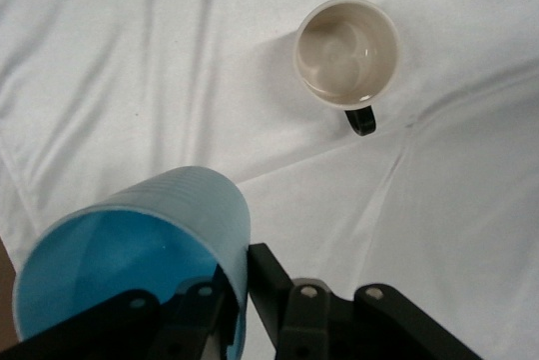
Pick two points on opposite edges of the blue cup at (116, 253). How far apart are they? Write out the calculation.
Actual size ≈ 7.6 cm
Endpoints: (36, 245), (246, 267)
Apparent size = sqrt((246 - 36)^2 + (267 - 245)^2) = 211 px
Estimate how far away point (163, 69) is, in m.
0.416
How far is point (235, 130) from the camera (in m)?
0.425
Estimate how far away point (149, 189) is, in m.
0.152
